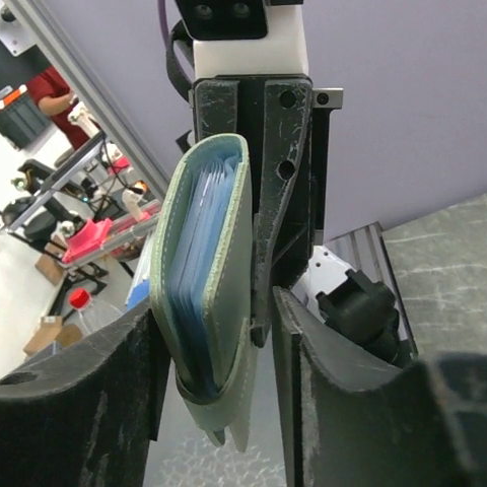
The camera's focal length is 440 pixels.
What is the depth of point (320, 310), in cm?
53.4
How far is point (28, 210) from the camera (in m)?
0.831
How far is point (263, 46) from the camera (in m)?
0.218
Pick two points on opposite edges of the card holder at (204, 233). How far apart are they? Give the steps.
Real size ≈ 9.4 cm
Opposite edges: (198, 143), (205, 430)
Size in the image = sqrt((205 - 198)^2 + (430 - 143)^2) = 287 px
